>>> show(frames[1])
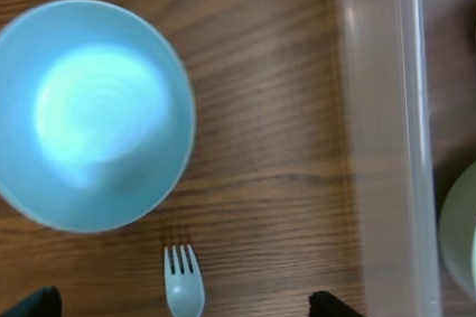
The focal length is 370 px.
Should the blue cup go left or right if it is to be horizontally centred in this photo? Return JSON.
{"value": "right"}
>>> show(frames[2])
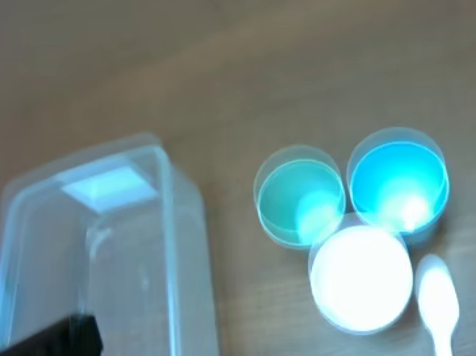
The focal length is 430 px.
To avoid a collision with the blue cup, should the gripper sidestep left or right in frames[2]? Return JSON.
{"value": "left"}
